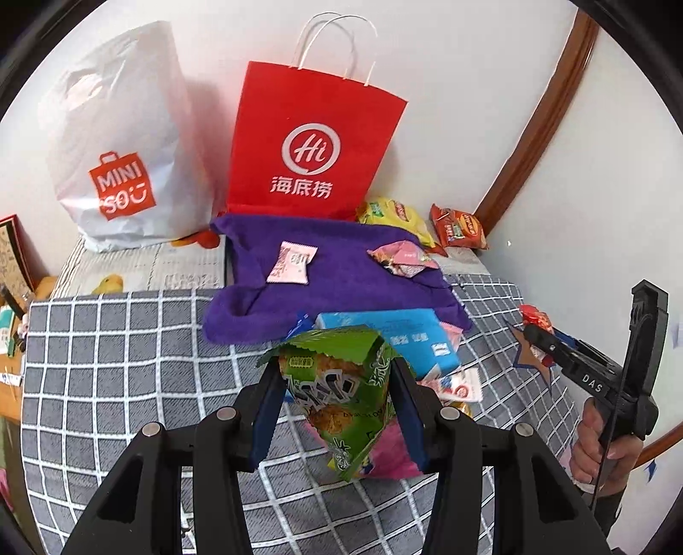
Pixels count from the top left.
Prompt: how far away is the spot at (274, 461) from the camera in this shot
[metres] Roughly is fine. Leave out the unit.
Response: 0.20

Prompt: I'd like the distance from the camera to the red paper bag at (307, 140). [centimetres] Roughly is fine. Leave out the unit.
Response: 32

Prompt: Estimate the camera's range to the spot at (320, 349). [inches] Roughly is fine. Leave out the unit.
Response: 4

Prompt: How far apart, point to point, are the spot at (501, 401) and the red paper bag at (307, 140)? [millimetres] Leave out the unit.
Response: 481

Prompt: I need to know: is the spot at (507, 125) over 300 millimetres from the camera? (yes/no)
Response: yes

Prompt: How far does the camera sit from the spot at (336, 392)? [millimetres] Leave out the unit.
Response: 96

